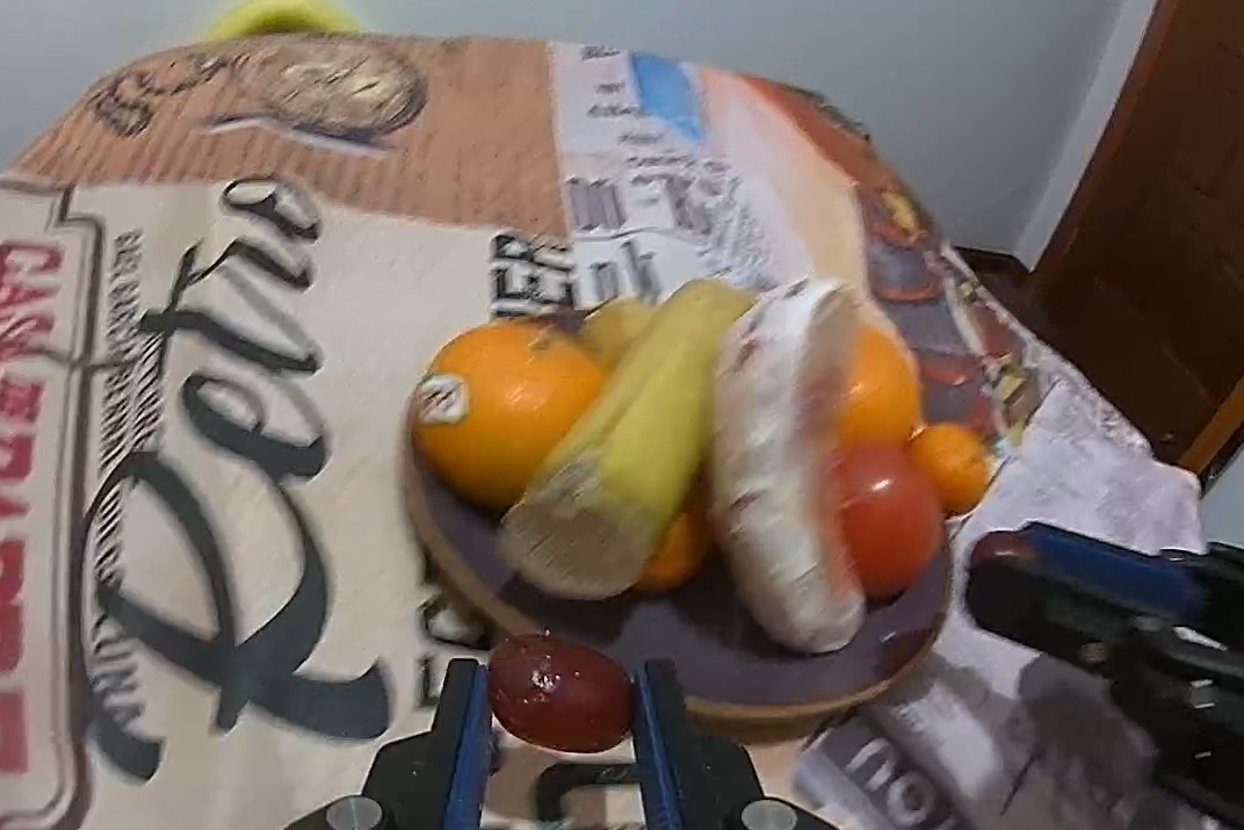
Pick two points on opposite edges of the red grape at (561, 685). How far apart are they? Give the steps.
Actual size ≈ 1.9 cm
Opposite edges: (548, 752), (570, 643)
Size in the image = sqrt((570 - 548)^2 + (752 - 643)^2) = 111 px
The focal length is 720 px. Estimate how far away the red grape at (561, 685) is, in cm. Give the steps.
Distance from the camera = focal length * actual size / size in the image = 720 * 1.9 / 111 = 12.3 cm
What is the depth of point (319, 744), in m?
0.163
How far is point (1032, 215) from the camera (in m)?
1.743
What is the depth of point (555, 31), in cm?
106.8
